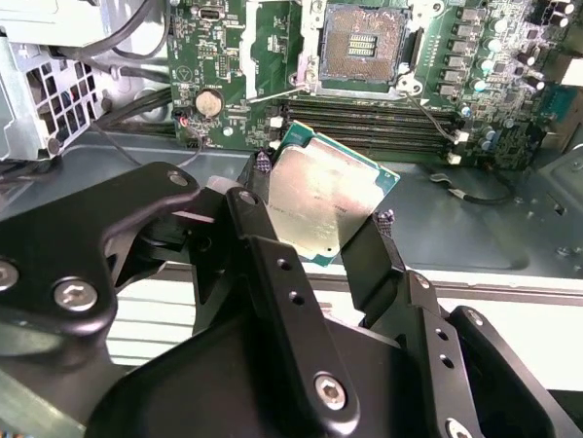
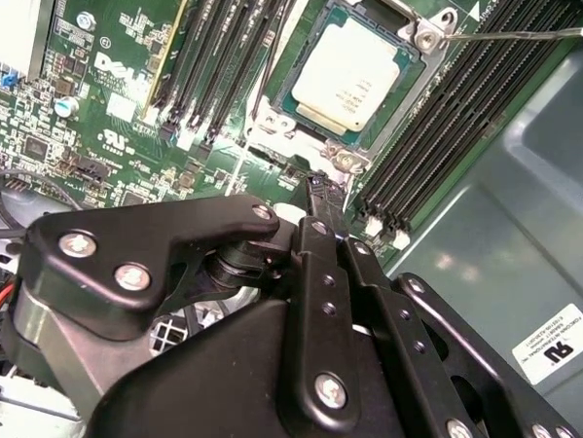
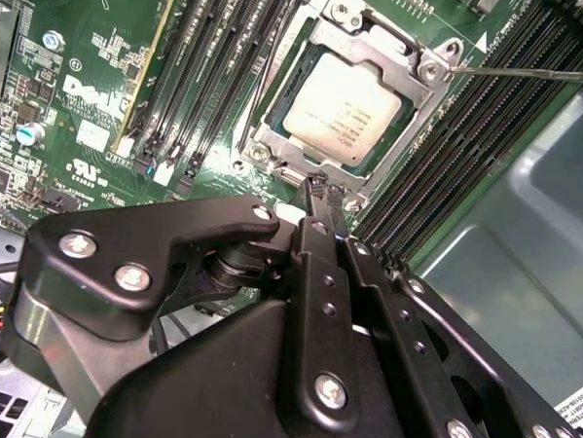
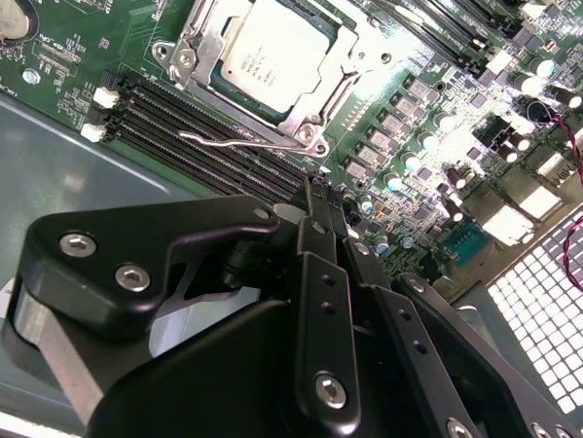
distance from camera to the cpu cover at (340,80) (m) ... 0.188
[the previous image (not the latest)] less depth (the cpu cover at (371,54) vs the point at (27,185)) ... cpu cover at (371,54)
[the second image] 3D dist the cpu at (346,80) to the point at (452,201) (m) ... 0.097
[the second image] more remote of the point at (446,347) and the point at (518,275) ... point at (518,275)
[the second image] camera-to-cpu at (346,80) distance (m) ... 0.187
